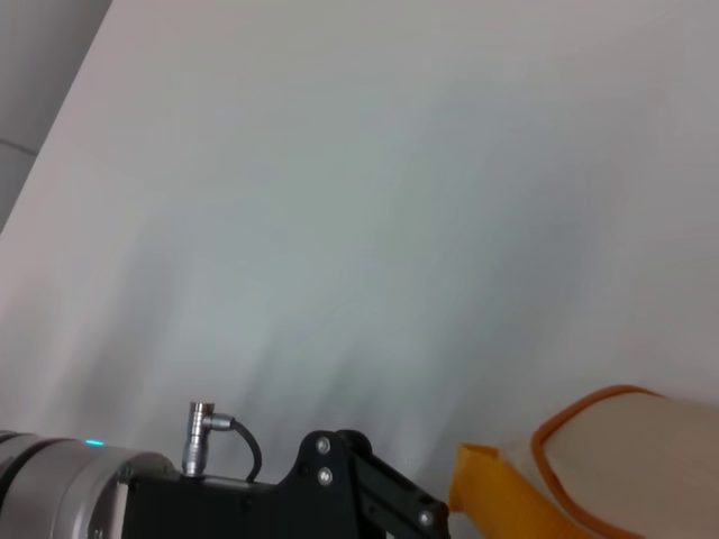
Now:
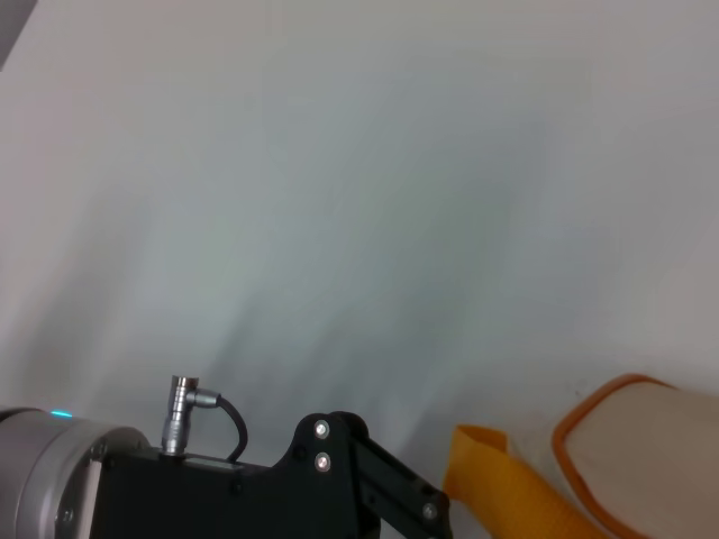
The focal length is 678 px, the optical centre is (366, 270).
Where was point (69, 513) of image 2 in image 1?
[98, 532]
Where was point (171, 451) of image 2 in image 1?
[191, 473]
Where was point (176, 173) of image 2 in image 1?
[198, 214]
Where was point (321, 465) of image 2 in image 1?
[324, 479]
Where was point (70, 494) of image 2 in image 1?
[99, 515]
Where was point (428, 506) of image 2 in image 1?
[424, 514]
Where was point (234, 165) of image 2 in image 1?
[248, 203]
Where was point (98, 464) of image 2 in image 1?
[125, 486]
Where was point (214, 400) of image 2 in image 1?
[227, 423]
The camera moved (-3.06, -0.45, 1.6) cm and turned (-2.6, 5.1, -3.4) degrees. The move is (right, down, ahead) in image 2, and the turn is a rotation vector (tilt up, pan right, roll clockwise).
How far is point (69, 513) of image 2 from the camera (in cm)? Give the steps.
Match in image 1: (98, 532)
Lens distortion: small
With the camera's turn undone = (98, 532) rotated by (2.6, -5.1, 3.4) degrees = (16, 489)
Disparity in x = 16 - 69 = -53 px
Pixels from centre = 16 - 366 = -350 px
Depth = (focal length × move right - pixels from centre × move ahead) / disparity = (678 × (-3.06) - (-350) × 1.6) / (-53) = (-2074.68 - (-560)) / (-53) = -1514.68 / (-53) = 28.6 cm
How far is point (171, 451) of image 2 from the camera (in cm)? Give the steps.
Match in image 1: (191, 473)
Lens distortion: small
With the camera's turn undone = (191, 473) rotated by (2.6, -5.1, 3.4) degrees = (116, 432)
Disparity in x = 116 - 171 = -55 px
Pixels from centre = 116 - 366 = -250 px
Depth = (focal length × move right - pixels from centre × move ahead) / disparity = (678 × (-3.06) - (-250) × 1.6) / (-55) = (-2074.68 - (-400)) / (-55) = -1674.68 / (-55) = 30.4 cm
